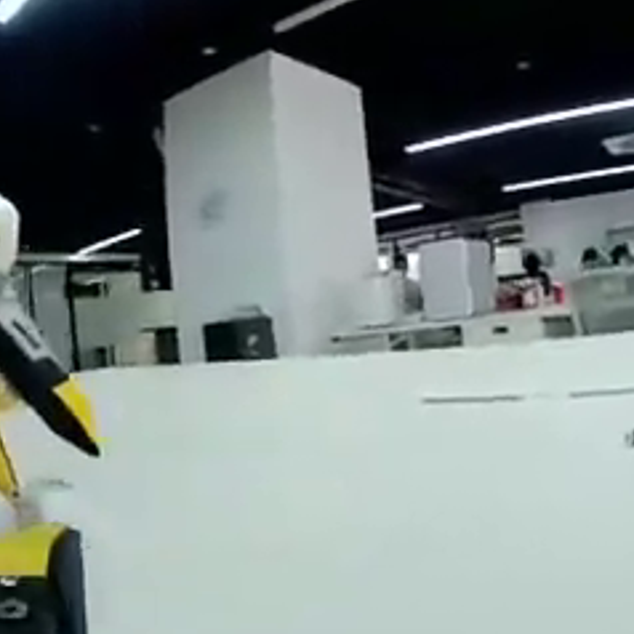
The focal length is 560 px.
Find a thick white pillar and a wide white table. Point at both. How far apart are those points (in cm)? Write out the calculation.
Thick white pillar: pixel (267, 209), depth ≈ 349.6 cm
Wide white table: pixel (395, 582), depth ≈ 22.3 cm
Difference across the image ≈ 108.4 cm
Depth difference = 349.6 - 22.3 = 327.3 cm
Straight-line distance = √(difference across the image² + depth difference²) = √(108.4² + 327.3²) = 344.8 cm
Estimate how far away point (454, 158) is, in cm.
586.7
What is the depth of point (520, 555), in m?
0.233
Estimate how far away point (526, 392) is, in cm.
63.4
